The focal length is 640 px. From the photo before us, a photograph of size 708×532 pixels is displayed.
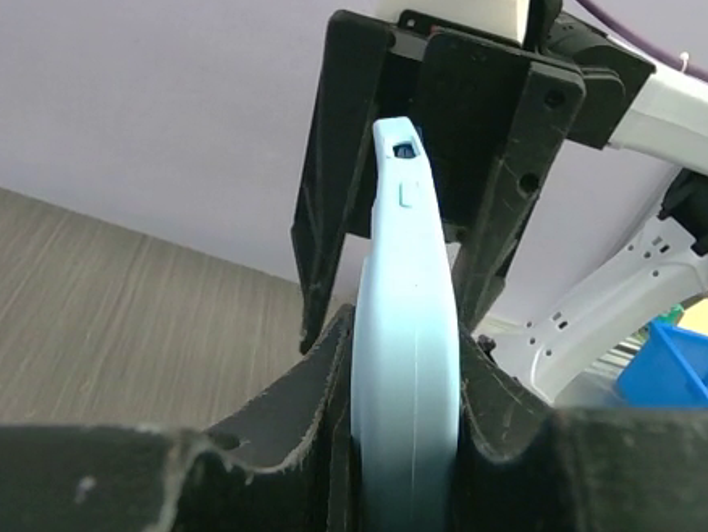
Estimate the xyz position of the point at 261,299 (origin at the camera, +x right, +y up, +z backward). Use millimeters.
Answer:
(-105, -38, -742)

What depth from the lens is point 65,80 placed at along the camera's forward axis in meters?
0.690

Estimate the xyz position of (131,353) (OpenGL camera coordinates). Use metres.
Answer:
(-0.201, -0.079, -0.601)

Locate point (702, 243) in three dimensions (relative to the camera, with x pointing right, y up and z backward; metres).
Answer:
(0.273, 0.017, -0.473)

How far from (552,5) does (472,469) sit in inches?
11.45

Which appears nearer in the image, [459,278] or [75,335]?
[459,278]

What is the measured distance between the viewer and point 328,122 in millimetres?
229

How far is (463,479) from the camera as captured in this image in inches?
2.51

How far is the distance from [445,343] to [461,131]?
0.577 feet

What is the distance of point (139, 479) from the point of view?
0.034 metres

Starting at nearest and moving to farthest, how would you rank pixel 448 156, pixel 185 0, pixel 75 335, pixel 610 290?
pixel 448 156 < pixel 610 290 < pixel 75 335 < pixel 185 0

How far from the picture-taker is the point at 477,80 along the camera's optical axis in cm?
23.6

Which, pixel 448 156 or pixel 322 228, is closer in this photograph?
pixel 322 228

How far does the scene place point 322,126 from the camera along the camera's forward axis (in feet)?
0.753

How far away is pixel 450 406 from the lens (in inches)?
3.29

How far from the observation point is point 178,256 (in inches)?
29.30

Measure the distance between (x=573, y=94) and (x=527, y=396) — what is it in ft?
0.536

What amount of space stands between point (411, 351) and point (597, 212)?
0.806 meters

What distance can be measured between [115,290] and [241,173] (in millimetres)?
198

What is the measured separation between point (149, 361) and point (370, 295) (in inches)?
21.68

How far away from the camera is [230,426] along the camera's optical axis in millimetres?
80

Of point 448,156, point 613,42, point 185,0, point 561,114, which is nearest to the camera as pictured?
point 561,114
